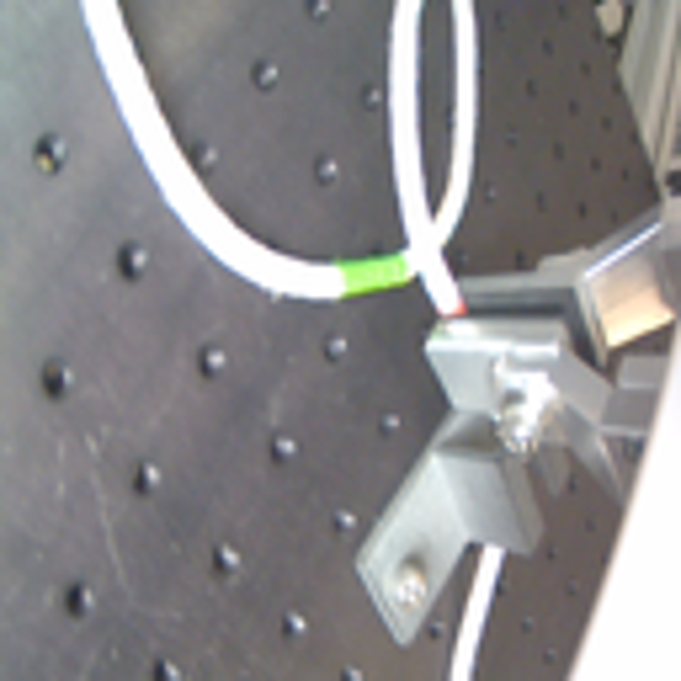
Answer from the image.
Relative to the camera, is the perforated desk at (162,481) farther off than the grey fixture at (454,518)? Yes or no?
No
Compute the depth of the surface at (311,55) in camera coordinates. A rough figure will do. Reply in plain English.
Estimated at 148mm.
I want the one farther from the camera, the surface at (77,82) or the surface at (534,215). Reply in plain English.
It would be the surface at (534,215).
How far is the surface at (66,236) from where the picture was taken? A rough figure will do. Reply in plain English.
It's roughly 110mm from the lens.
